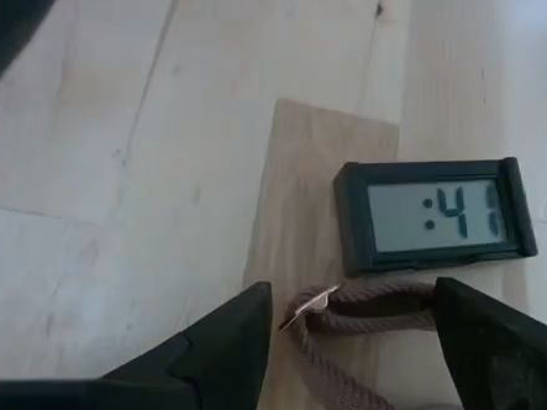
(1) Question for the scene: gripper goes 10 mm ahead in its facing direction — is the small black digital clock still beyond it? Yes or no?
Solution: yes
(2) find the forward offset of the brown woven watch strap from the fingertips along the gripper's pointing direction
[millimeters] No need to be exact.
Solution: about 10 mm
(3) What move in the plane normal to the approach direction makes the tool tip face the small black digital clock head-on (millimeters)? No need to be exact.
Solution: 27 mm right / 14 mm up
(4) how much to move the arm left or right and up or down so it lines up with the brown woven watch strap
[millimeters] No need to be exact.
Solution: 8 mm right / 11 mm down
